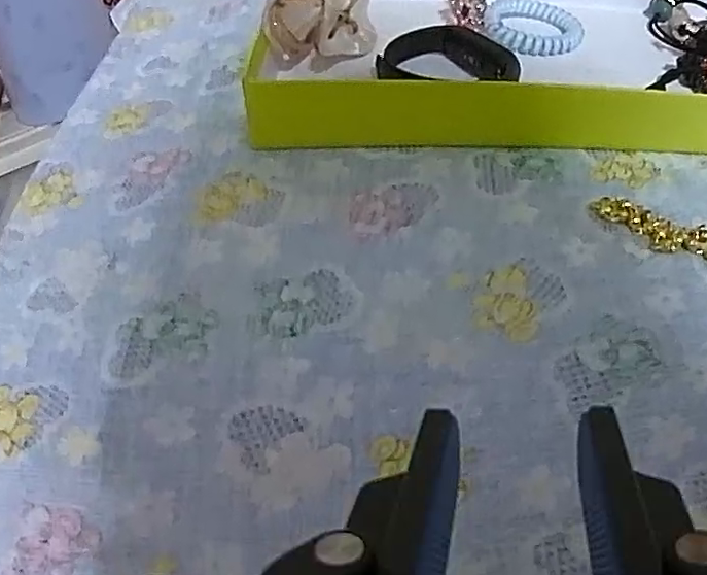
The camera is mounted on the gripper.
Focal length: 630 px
how much farther pixel column 124, row 102 is than the lime-green tray at pixel column 545, row 119:
6 centimetres
depth reading for pixel column 187, row 170:
25 centimetres
pixel column 646, row 278 z distance from camera:
20 centimetres
pixel column 600, row 528 camera depth:
9 centimetres
pixel column 640, row 398 depth (from camera):
17 centimetres
pixel column 650, row 76 distance to camera:
28 centimetres
pixel column 519, row 91 distance from viewpoint:
23 centimetres
